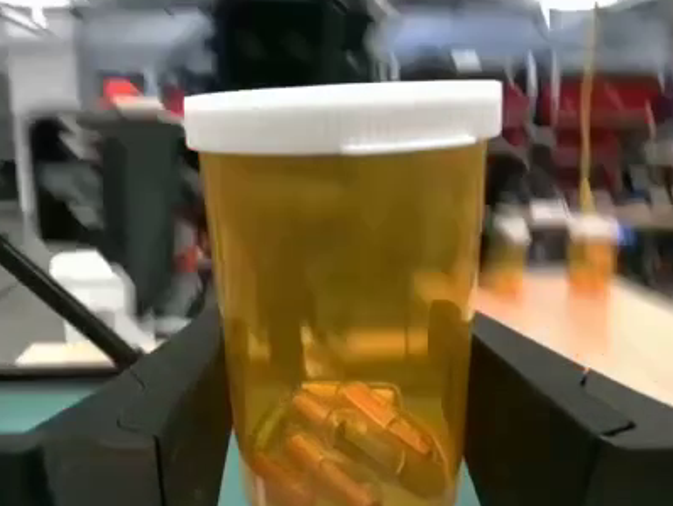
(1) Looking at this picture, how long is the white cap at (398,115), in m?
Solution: ~0.043 m
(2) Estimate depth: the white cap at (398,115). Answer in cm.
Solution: ~6.8 cm
